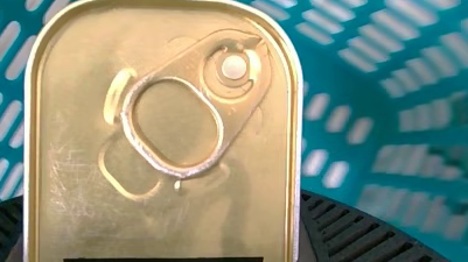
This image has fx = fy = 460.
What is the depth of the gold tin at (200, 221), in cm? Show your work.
True size ≈ 5.8 cm
Edges: (23, 220), (298, 222)
Apparent size = √((298 - 23)² + (222 - 220)²) = 275 px
Distance from the camera = focal length · true size / apparent size = 460 · 5.8 / 275 = 9.7 cm
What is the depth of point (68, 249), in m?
0.10
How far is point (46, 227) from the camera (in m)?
0.09
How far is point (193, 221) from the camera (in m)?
0.10
